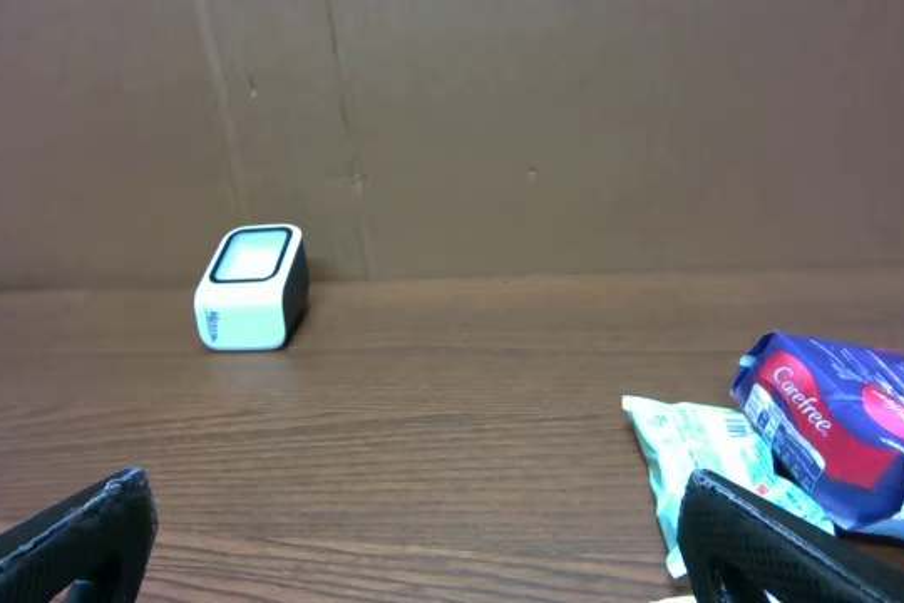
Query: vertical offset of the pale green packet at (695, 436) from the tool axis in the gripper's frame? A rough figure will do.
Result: Shift 5 inches down.
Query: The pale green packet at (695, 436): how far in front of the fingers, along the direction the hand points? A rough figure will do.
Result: Something like 7 inches.
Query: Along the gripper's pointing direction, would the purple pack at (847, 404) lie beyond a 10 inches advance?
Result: No.
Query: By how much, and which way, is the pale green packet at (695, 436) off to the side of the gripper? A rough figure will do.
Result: Maybe 7 inches to the right.
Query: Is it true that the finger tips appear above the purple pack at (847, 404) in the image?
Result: No.
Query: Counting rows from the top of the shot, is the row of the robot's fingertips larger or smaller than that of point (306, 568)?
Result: The row number is smaller for the robot's fingertips.
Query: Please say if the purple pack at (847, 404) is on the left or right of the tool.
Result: Confirmed: right.
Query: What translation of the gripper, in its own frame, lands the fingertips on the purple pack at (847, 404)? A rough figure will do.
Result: It's 8 inches to the right, 3 inches down and 6 inches forward.
